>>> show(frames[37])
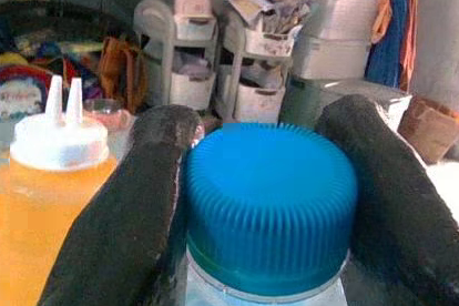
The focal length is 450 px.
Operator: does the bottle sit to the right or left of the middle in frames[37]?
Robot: left
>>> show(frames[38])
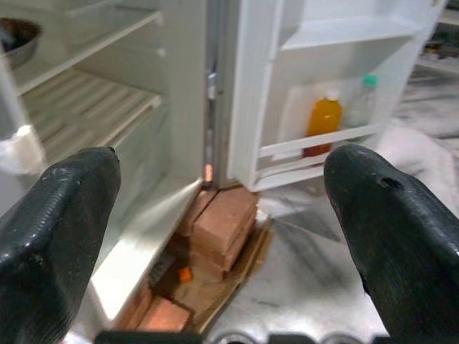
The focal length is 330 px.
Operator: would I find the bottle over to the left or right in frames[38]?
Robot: right
